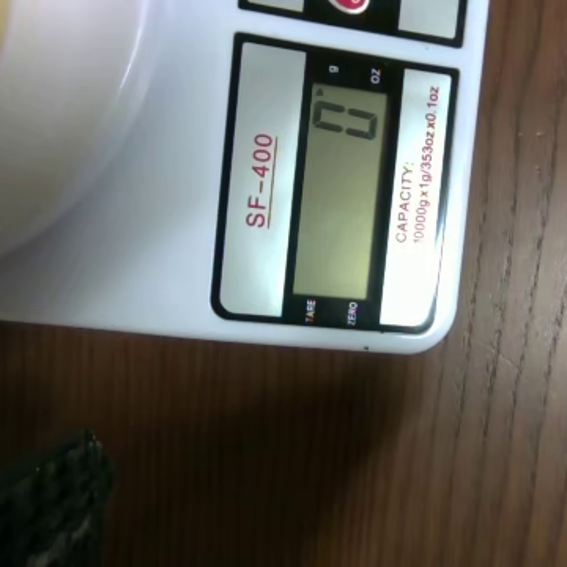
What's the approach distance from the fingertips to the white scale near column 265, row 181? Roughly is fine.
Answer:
Close to 5 centimeters.
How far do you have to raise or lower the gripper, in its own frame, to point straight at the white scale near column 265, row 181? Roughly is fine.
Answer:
It's 4 centimeters up in the gripper's frame.
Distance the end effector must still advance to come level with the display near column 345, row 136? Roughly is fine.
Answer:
About 6 centimeters.
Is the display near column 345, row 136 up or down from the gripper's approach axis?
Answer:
Move up.
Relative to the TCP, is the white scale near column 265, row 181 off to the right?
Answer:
No
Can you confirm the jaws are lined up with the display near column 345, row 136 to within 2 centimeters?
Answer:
No
